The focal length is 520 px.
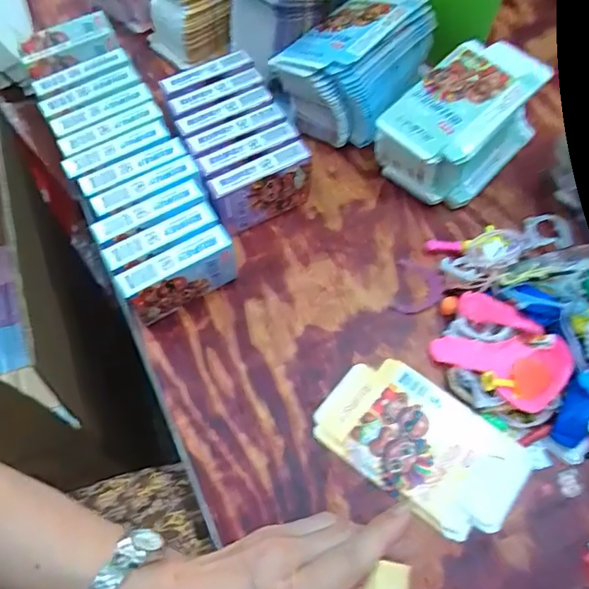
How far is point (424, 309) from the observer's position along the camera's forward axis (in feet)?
1.513

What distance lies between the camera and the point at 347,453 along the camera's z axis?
1.334ft

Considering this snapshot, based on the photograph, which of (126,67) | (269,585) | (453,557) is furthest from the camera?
(126,67)

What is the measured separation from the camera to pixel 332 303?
466 mm

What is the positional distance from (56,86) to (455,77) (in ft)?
1.219

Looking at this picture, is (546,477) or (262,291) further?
(262,291)

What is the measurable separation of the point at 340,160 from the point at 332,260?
0.120 metres

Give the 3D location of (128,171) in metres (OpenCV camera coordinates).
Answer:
(-0.141, -0.105, 0.445)

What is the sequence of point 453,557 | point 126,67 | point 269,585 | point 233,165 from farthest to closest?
point 126,67, point 233,165, point 453,557, point 269,585

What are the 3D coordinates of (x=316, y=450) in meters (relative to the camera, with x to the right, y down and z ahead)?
(0.017, 0.122, 0.409)

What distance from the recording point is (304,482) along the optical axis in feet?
1.306

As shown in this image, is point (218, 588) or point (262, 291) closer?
point (218, 588)

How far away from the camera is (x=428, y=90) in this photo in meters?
0.484

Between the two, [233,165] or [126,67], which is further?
[126,67]

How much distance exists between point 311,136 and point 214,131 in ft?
0.396

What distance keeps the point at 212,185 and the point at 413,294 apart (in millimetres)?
200

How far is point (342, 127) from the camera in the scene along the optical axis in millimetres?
521

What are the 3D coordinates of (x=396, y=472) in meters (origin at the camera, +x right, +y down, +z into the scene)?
(0.077, 0.135, 0.396)

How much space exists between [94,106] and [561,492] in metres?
0.511

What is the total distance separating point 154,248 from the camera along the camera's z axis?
414 mm

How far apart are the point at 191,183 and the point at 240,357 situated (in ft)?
0.496

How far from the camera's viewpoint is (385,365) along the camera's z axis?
0.437 m

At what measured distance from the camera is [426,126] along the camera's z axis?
471mm
